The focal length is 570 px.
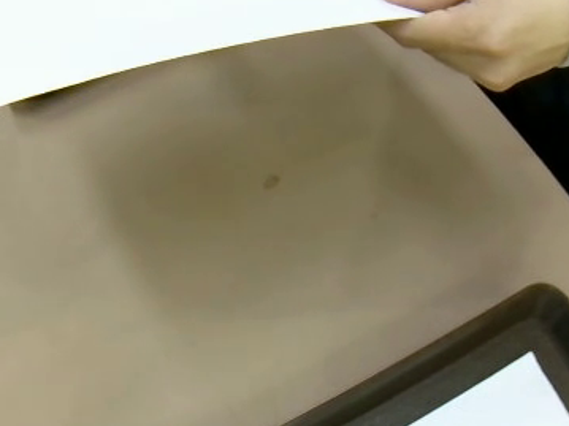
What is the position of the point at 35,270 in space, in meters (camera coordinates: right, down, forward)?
(-0.234, 0.050, 0.501)

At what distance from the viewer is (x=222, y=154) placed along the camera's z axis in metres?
0.545

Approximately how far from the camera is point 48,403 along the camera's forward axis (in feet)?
1.446

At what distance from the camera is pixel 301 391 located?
43.5cm

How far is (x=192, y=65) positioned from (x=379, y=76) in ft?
0.653

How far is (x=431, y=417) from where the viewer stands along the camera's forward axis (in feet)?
1.353

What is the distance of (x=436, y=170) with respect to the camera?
20.61 inches

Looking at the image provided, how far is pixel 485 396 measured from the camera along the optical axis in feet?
1.367

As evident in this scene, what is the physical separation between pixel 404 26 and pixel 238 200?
0.792 feet

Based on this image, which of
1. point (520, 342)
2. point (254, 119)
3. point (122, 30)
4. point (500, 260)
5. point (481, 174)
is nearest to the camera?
point (122, 30)

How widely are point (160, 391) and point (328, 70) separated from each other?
1.182 ft

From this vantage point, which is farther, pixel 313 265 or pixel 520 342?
pixel 313 265

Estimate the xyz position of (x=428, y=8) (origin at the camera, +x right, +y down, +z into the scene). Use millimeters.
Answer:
(89, -129, 335)

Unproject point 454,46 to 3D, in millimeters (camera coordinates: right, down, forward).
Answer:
(102, -103, 329)

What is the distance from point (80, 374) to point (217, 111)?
0.287 metres

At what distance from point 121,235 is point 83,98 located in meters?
0.183

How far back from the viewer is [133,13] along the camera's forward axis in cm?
33.5

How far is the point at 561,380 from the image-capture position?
0.417m

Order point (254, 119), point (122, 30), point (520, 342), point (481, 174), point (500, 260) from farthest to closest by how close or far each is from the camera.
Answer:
point (254, 119) → point (481, 174) → point (500, 260) → point (520, 342) → point (122, 30)

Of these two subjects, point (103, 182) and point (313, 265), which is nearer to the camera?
point (313, 265)

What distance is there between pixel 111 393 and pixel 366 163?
307mm

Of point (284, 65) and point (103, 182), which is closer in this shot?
point (103, 182)

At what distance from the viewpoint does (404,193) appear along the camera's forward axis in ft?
1.684
